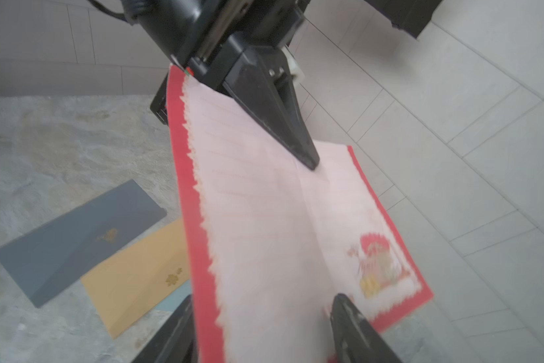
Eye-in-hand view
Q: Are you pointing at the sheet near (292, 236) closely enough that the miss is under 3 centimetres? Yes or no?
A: yes
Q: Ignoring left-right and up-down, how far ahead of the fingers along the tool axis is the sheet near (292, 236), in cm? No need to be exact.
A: 2 centimetres
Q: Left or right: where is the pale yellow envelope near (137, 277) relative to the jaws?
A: left
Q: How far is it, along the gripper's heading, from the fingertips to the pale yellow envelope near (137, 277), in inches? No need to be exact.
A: 8 inches
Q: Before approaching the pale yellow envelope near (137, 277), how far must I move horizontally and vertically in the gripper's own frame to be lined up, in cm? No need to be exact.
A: left: 22 centimetres; down: 23 centimetres
